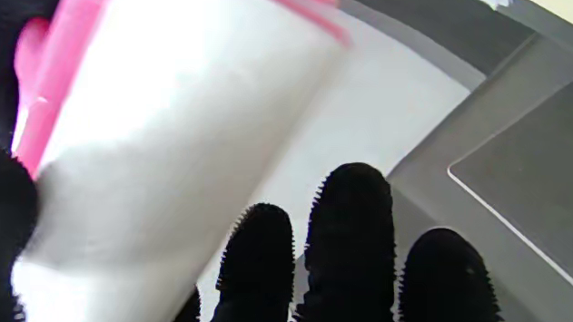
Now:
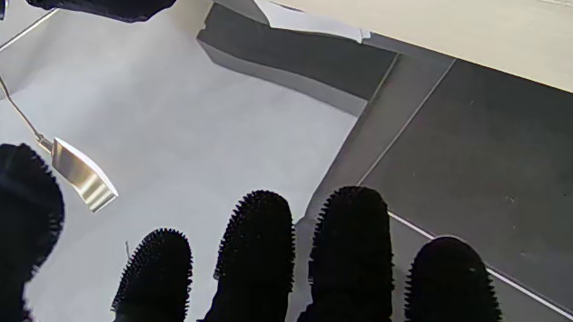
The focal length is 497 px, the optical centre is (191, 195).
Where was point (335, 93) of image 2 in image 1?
[450, 58]
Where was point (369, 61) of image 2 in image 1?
[498, 31]
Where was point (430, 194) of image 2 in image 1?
[534, 193]
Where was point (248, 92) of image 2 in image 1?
[346, 34]
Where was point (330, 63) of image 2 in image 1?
[450, 23]
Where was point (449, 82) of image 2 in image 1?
out of view
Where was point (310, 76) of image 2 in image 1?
[423, 32]
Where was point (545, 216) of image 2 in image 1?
out of view
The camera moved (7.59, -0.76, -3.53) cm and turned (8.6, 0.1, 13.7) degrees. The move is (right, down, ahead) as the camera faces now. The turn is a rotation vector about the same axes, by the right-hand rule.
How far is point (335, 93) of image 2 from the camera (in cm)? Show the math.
Same point in image 1: (450, 58)
Lens distortion: small
Corrected for the turn = (450, 58) rotated by (-8.6, -0.1, -13.7) degrees = (410, 81)
Parallax in x = 410 − 335 = 75 px
Pixels from centre = 410 − 191 = 219 px
Depth = (focal length × move right − pixels from centre × move ahead) / parallax = (497 × 7.59 − 219 × (-3.53)) / 75 = (3772.23 − (-773.07)) / 75 = 4545.3 / 75 = 60.6 cm
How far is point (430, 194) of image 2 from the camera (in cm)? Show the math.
Same point in image 1: (534, 193)
Lens distortion: small
Corrected for the turn = (534, 193) rotated by (-8.6, -0.1, -13.7) degrees = (531, 186)
Parallax in x = 531 − 430 = 101 px
Pixels from centre = 531 − 191 = 340 px
Depth = (focal length × move right − pixels from centre × move ahead) / parallax = (497 × 7.59 − 340 × (-3.53)) / 101 = (3772.23 − (-1200.2)) / 101 = 4972.43 / 101 = 49.2 cm
